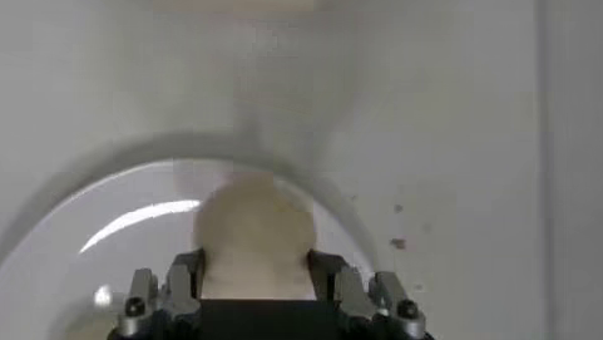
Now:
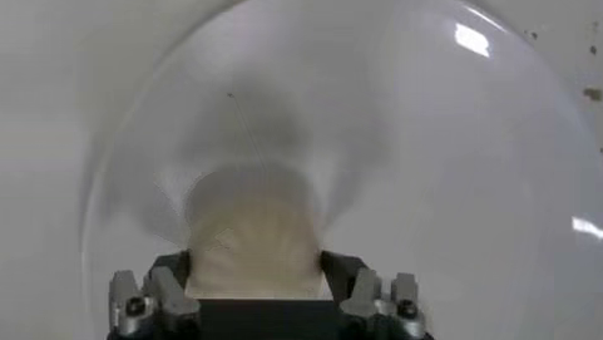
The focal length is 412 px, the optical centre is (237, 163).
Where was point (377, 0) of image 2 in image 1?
[219, 178]
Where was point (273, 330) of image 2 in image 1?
on the gripper
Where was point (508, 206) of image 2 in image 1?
hidden
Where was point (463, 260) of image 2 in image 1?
out of view
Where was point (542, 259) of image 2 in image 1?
out of view
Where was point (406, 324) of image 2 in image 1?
on the gripper
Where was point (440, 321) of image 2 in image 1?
out of view
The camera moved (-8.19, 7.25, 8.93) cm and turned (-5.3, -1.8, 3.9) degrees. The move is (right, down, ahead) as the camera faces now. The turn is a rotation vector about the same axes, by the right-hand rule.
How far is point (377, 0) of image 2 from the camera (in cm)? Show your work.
In image 1: (219, 178)
Lens distortion: small
With the camera's turn undone = (219, 178) rotated by (5.3, 1.8, -3.9) degrees = (232, 141)
Disparity in x = 232 - 377 = -145 px
Pixels from centre = 232 - 237 = -5 px
Depth = (focal length · move right - pixels from centre · move ahead) / disparity = (412 · (-8.19) - (-5) · 8.93) / (-145) = (-3374.28 - (-44.65)) / (-145) = -3329.63 / (-145) = 23.0 cm
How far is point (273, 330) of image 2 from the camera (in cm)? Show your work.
In image 1: it moves with the camera, so can't triangulate
Depth ≈ 14.7 cm
